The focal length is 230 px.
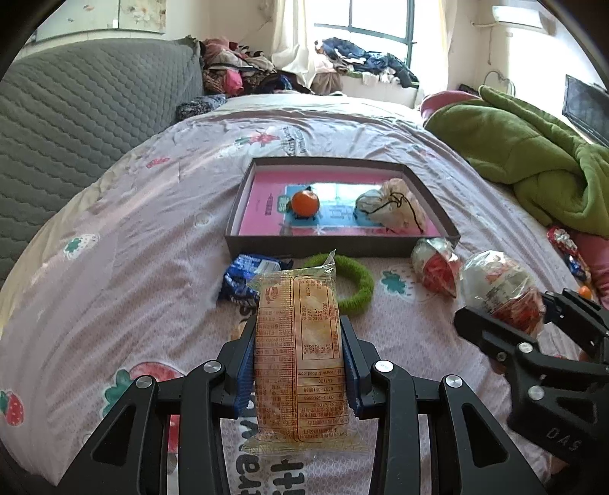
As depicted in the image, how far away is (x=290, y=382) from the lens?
8.7cm

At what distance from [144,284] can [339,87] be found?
9.258ft

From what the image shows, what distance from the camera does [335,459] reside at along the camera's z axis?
0.121 m

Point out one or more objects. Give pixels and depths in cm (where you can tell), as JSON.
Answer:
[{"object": "box", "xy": [339, 248]}, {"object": "long yellow snack packet", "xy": [299, 343], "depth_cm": 9.6}, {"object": "bed", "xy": [126, 244], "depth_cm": 27.4}]

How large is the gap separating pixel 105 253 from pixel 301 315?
33.0 centimetres

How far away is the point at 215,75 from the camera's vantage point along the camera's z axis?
50.18 inches

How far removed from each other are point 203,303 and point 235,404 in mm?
173

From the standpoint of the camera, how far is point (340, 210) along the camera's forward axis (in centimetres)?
33.6

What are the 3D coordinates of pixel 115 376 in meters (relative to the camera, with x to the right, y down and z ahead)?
(-0.173, 0.108, 0.148)

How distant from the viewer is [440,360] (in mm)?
170

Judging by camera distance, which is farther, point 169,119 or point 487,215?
point 169,119

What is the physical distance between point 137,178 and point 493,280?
611 mm

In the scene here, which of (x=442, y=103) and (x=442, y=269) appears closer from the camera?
(x=442, y=269)

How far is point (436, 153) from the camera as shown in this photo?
560mm

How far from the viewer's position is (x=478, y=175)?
47.3cm

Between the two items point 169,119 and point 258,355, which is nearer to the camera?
point 258,355

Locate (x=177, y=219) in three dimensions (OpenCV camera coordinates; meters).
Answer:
(-0.183, -0.062, 0.312)

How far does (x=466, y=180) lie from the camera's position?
0.457 metres
